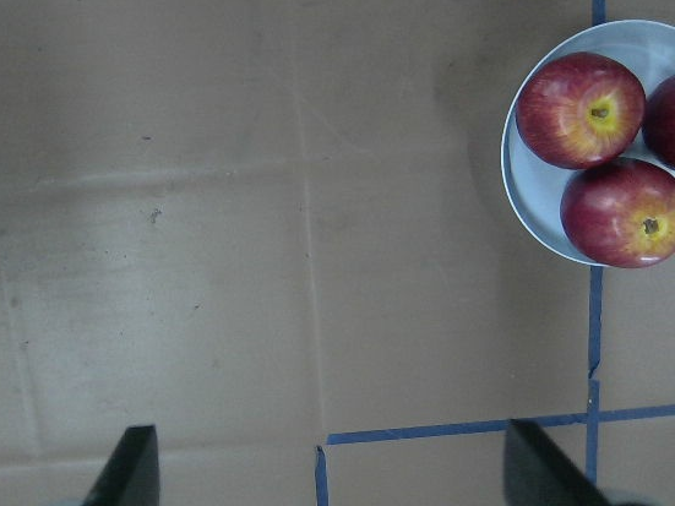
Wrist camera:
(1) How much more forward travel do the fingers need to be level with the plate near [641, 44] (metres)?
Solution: 0.285 m
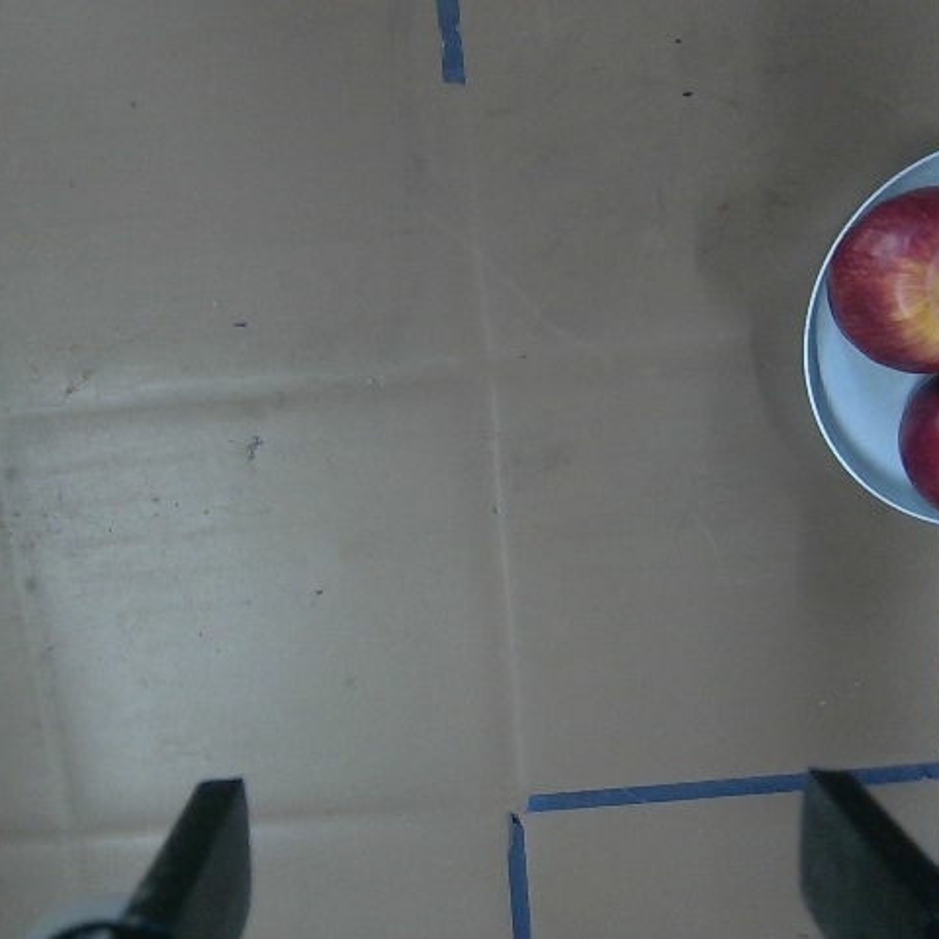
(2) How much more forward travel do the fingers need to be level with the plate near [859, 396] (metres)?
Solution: 0.295 m
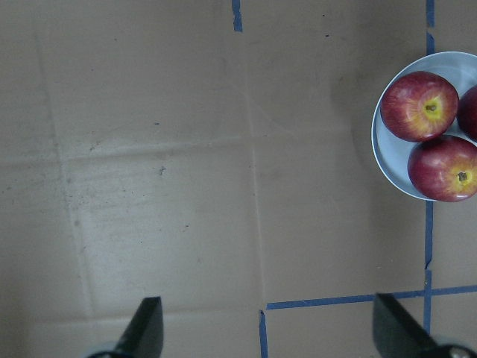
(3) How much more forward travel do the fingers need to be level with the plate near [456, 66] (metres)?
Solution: 0.287 m
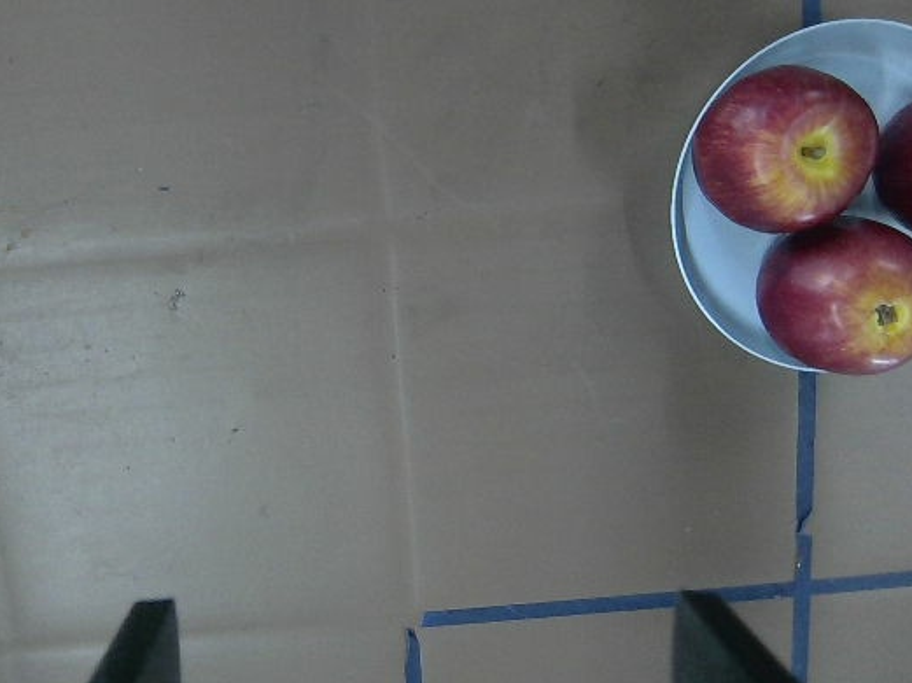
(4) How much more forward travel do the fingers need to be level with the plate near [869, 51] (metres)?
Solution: 0.283 m
